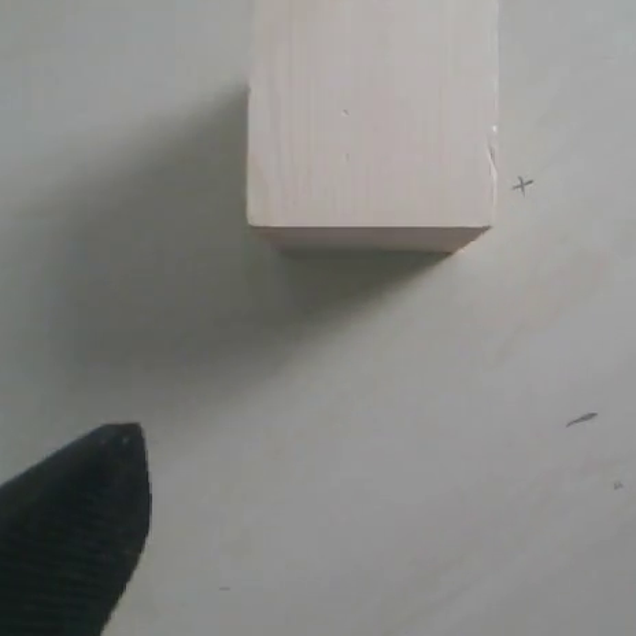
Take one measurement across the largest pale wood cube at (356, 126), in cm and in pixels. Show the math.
Actual size ≈ 8.0 cm
Endpoints: (248, 126), (496, 126)
Size in pixels = 496 − 248 = 248 px
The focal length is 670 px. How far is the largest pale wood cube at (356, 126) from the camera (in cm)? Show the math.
Depth = focal length × actual size / size in pixels = 670 × 8.0 / 248 = 21.6 cm
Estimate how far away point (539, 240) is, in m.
0.303
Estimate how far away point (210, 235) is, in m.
0.290
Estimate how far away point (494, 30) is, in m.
0.226
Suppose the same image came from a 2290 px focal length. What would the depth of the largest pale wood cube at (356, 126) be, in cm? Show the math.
Depth = focal length × actual size / size in pixels = 2290 × 8.0 / 248 = 73.9 cm
